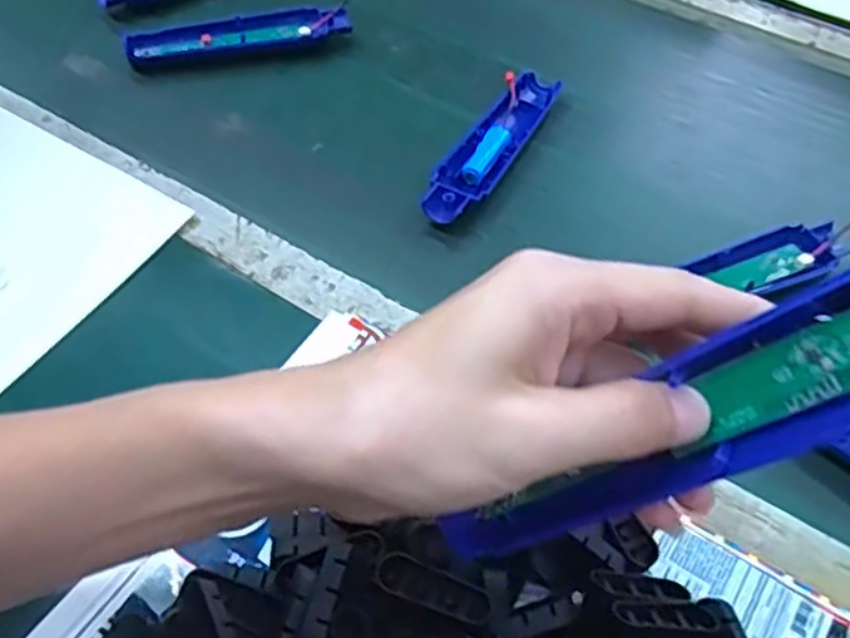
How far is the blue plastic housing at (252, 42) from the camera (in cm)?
62.9
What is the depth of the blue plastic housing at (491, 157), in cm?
55.6
